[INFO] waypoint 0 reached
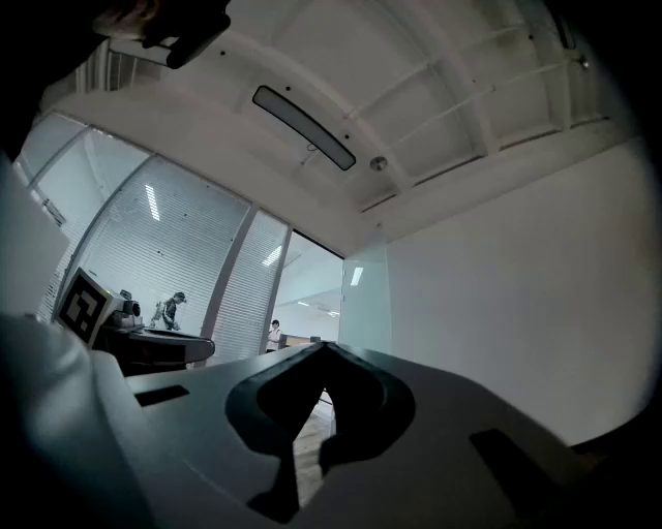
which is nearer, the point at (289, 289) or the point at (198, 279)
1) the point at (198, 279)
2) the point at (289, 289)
1) the point at (198, 279)

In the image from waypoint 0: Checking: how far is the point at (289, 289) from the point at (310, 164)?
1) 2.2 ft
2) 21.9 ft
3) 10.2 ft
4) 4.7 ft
3) 10.2 ft

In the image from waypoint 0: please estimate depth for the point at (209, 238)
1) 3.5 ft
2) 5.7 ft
1) 3.5 ft

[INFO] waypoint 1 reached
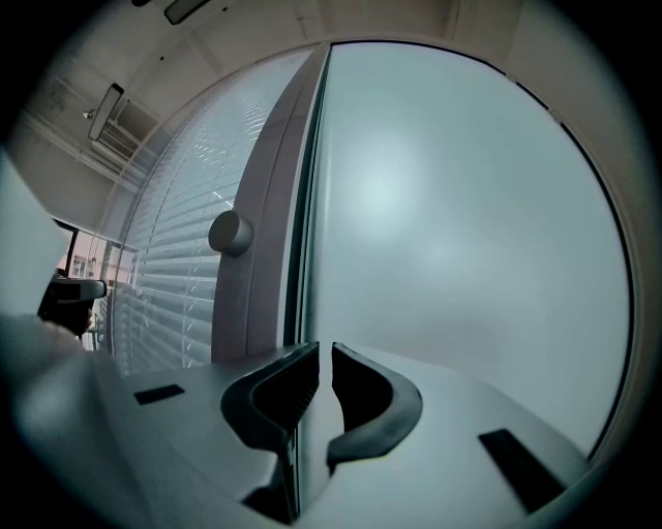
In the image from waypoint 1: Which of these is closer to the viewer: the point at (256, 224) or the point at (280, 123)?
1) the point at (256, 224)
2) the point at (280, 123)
1) the point at (256, 224)

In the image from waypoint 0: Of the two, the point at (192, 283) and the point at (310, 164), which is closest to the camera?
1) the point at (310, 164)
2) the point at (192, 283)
2) the point at (192, 283)

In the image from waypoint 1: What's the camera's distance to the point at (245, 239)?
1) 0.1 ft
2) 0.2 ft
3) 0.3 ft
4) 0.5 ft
3) 0.3 ft

